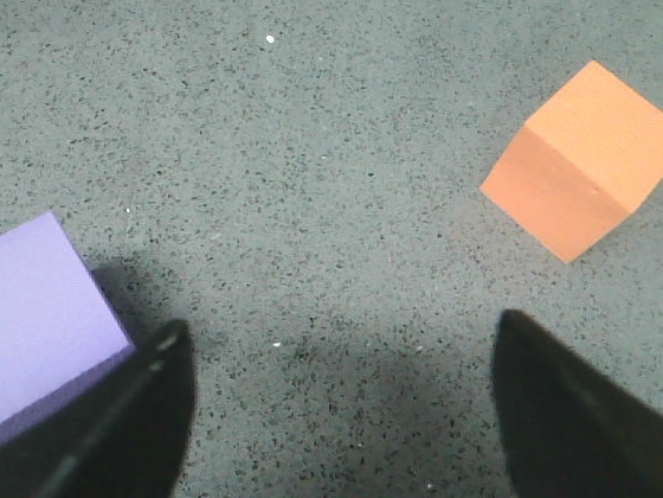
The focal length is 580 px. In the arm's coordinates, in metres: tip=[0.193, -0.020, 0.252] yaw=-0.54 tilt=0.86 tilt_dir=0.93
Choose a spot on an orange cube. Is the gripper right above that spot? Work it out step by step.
Orange cube: at (589, 157)
Going straight down, the gripper lands at: (319, 444)
Offset right in the picture ≈ 0.116 m
Offset up in the picture ≈ 0.112 m
Picture right, in the arm's axes = (cos(yaw), sin(yaw)) = (cos(-0.54), sin(-0.54)) = (0.858, -0.514)
Picture up, in the arm's axes = (-sin(yaw), cos(yaw)) = (0.514, 0.858)
Move = offset right × picture right + offset up × picture up = 0.116 × (0.858, -0.514) + 0.112 × (0.514, 0.858) = (0.157, 0.036) m
Target = tip + move = (0.193, -0.020) + (0.157, 0.036) = (0.350, 0.016) m
Distance to move = √(0.157² + 0.036²) = 0.161 m
Lined up (within 0.02 m)? 0.161 ≥ 0.02, so no
